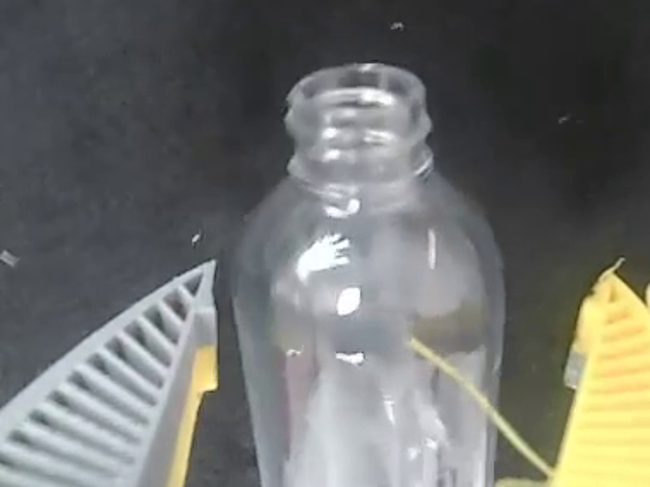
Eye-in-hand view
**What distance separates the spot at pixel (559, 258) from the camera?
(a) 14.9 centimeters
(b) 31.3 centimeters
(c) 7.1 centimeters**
a

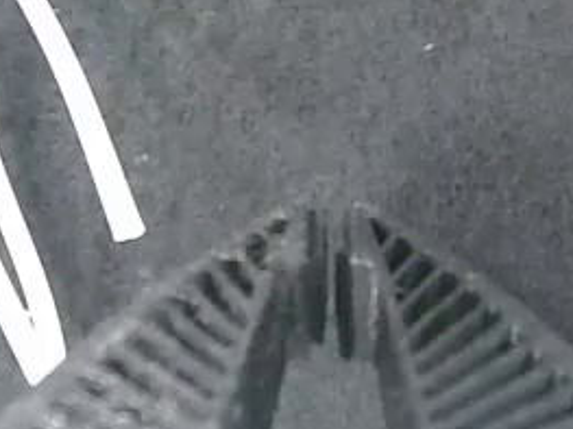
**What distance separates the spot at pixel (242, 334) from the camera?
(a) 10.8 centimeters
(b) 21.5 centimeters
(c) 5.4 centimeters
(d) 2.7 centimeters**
a

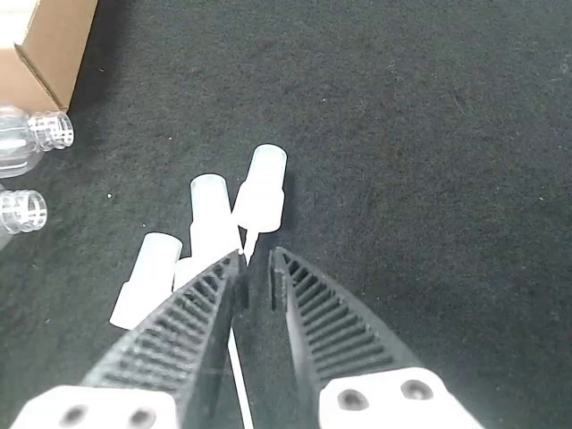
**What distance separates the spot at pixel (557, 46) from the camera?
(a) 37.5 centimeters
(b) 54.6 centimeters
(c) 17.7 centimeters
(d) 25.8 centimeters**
d

